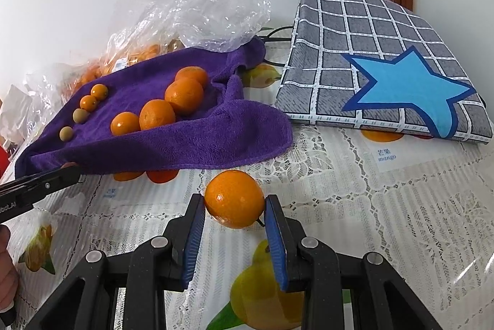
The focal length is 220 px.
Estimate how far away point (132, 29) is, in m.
0.420
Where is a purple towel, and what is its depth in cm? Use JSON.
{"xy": [231, 131], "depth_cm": 16.4}
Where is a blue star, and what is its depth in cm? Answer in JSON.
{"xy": [402, 82], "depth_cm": 16.8}
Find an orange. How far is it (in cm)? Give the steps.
Location: (233, 195)
Endpoints: (213, 178), (255, 220)
Span in the image = sqrt((255 - 213)**2 + (220 - 178)**2) = 59 px
Physical span ~ 3.2 cm
Distance = focal length * physical span / span in the image = 220 * 3.2 / 59 = 11.9 cm
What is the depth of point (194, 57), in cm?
31.8
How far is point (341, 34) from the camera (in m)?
0.247
